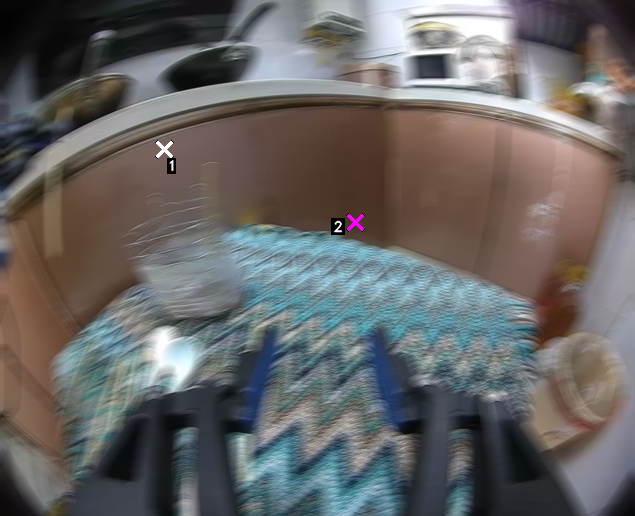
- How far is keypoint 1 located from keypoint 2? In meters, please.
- About 0.678 metres
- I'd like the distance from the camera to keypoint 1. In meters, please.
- About 0.375 metres
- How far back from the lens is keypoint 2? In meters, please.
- About 0.888 metres
